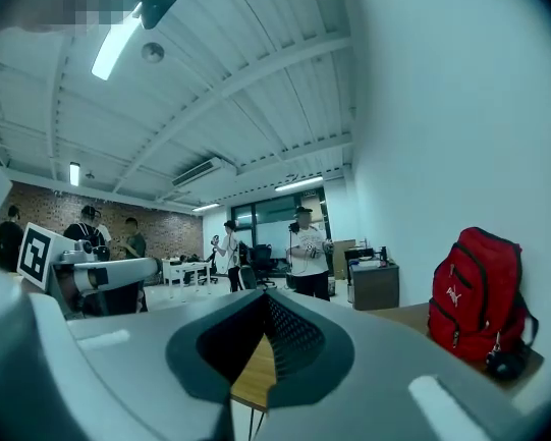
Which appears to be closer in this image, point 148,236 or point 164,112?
point 164,112

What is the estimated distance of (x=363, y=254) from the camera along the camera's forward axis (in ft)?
7.811

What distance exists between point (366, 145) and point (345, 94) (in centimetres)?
75.3

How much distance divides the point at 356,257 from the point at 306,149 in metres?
2.164

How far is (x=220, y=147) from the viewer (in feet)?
8.544

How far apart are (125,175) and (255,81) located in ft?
10.781

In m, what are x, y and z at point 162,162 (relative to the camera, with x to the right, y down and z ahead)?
(-2.388, -1.235, 2.678)

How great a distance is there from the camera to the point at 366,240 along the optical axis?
9.397 feet

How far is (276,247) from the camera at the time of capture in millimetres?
4822

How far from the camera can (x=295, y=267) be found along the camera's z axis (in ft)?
5.703

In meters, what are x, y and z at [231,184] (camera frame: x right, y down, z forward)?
(-1.241, -1.017, 4.204)

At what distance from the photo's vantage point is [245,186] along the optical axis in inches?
178.96

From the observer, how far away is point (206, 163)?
8.537ft

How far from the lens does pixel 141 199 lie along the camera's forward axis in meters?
3.876

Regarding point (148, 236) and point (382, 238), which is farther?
point (148, 236)

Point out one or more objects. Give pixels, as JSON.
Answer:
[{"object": "table", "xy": [254, 374]}]

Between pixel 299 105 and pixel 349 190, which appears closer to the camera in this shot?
pixel 299 105

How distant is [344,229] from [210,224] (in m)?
4.631
